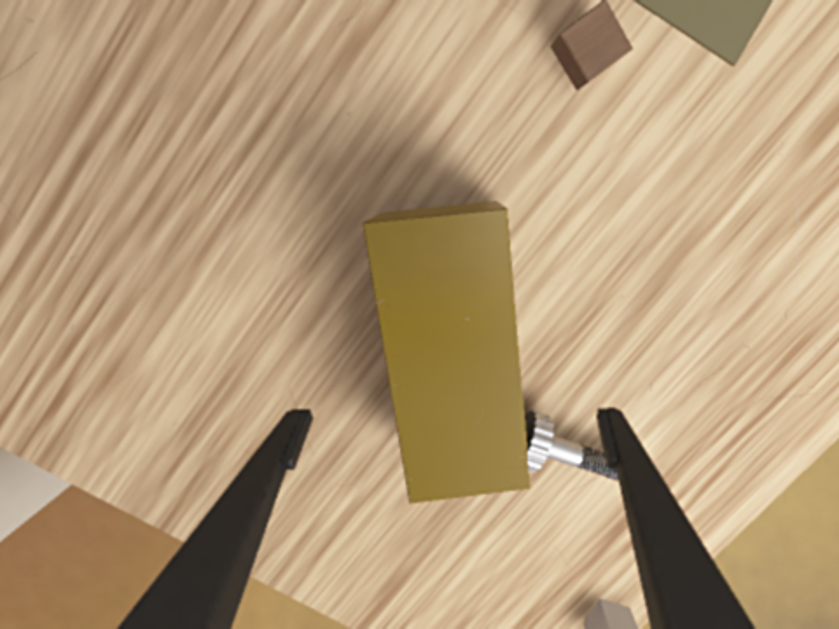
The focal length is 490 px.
The side-to-side move that centers the gripper on the spot at pixel x=116, y=409 is 17.2 cm to the left.
Relative to the jaws, the side-to-side position of the spot at pixel x=312, y=339 is 7.6 cm to the left.
Compared with the jaws, the bolt is off to the right.
The forward offset of the block at x=451, y=348 from the gripper's fingertips along the gripper's axis is 5.0 cm.
Ignoring sideways offset, the bolt is ahead of the fingertips along the tool axis by 5.7 cm.
The side-to-side move that centers the gripper on the block at x=591, y=44 is 4.9 cm to the right.
